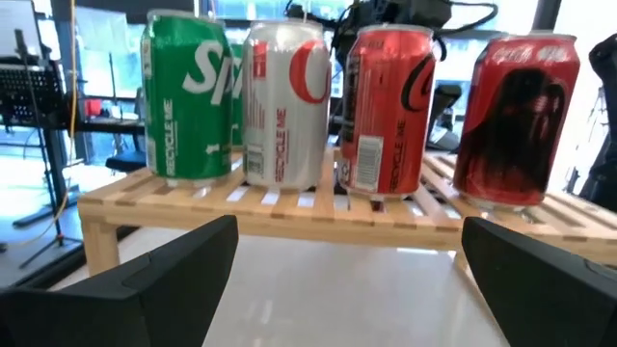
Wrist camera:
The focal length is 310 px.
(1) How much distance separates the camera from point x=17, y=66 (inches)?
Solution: around 77.0 in
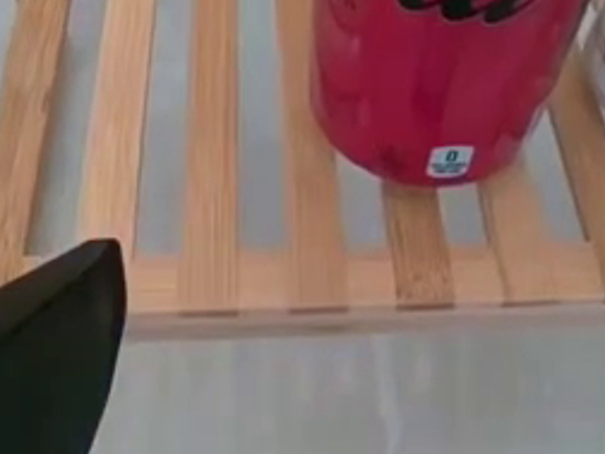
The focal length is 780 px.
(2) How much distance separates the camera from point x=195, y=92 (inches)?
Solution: around 8.9 in
